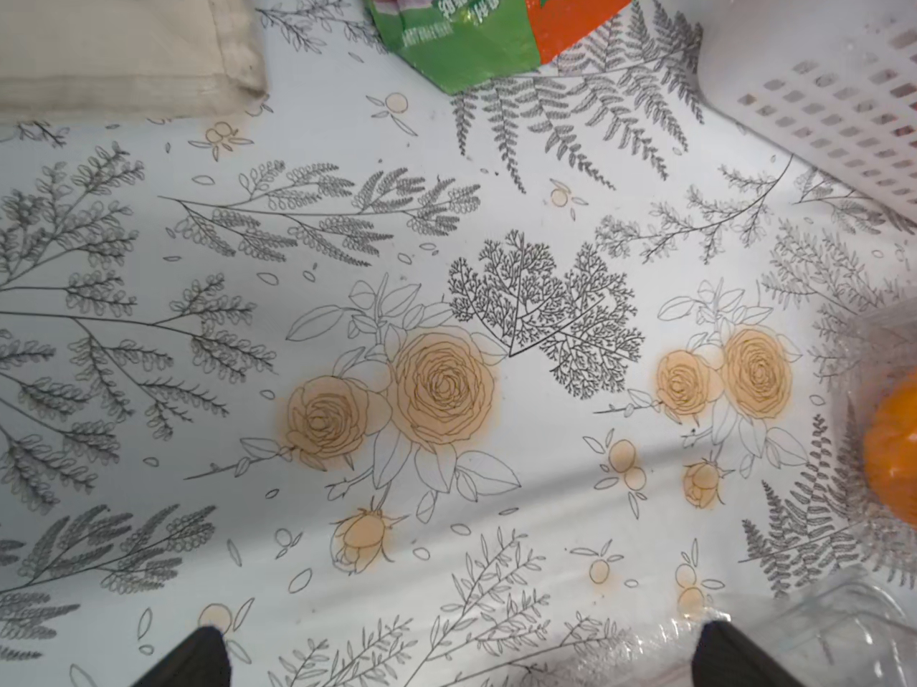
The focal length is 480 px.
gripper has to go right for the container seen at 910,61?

yes

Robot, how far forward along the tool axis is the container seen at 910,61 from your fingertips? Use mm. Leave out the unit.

124

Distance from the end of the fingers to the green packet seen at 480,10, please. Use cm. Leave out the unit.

21

